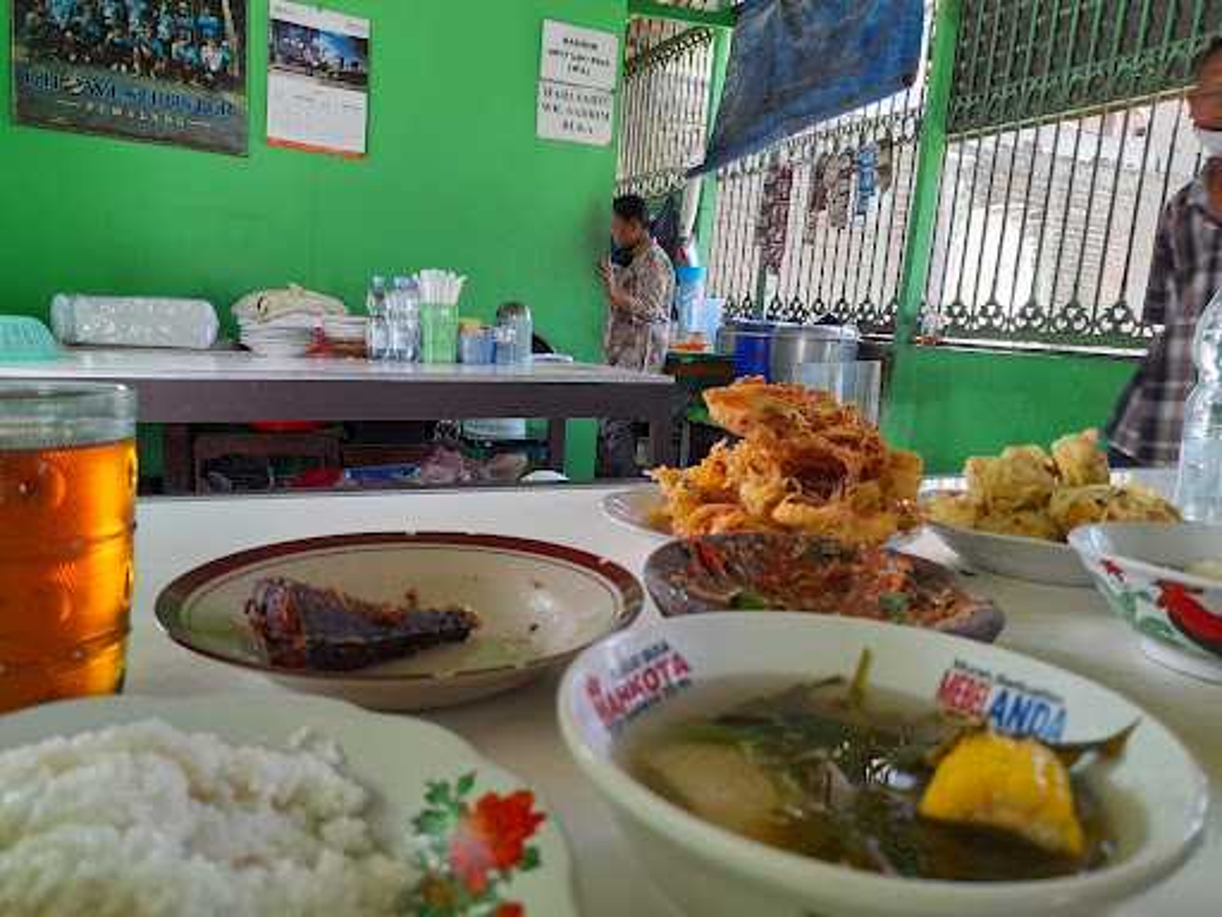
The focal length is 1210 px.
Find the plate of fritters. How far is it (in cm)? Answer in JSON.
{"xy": [793, 471], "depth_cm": 69.6}
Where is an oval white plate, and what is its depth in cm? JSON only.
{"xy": [440, 571], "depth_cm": 58.8}
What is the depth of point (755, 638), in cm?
46.8
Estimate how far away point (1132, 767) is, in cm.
39.4
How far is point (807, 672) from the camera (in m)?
0.46
